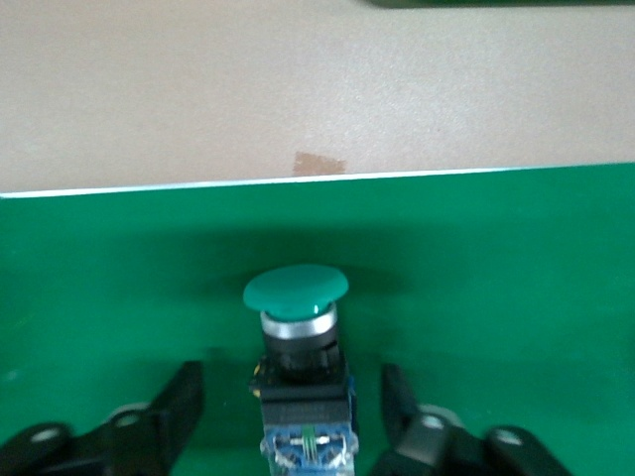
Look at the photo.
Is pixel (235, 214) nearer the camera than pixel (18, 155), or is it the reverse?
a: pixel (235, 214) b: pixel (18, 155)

a

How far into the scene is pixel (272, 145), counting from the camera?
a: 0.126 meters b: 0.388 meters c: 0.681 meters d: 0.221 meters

d

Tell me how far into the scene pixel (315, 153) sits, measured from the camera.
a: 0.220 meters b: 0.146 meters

a

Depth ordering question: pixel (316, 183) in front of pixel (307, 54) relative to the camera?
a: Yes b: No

a

